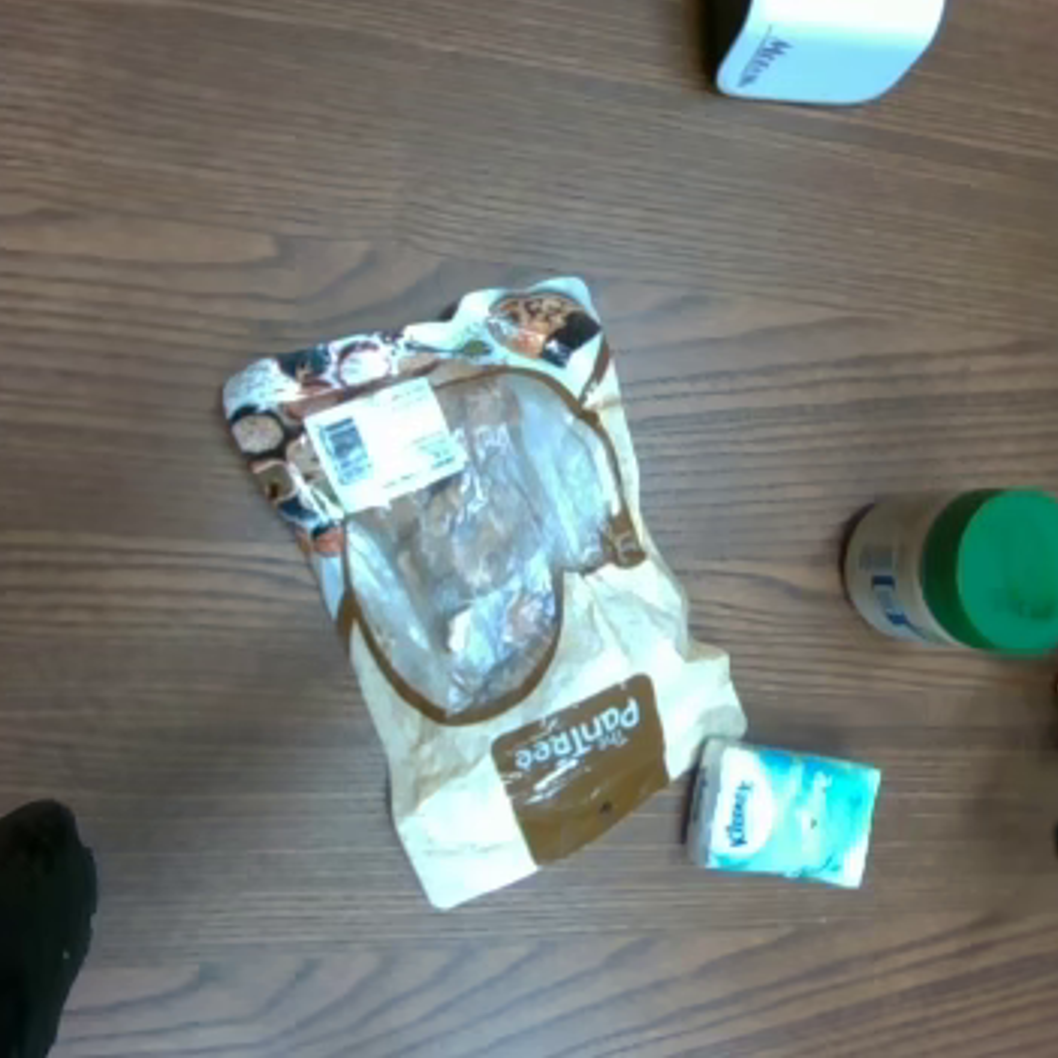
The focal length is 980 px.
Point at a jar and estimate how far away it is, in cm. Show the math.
Position in the image: (969, 562)
Endpoints: (969, 492), (969, 646)
Size in the image = 646 - 492 = 154 px
Physical size ≈ 6.0 cm
Distance from the camera = focal length * physical size / size in the image = 980 * 6.0 / 154 = 38.2 cm
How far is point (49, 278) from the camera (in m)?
0.364
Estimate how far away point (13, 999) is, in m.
0.087
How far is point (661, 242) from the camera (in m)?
0.434
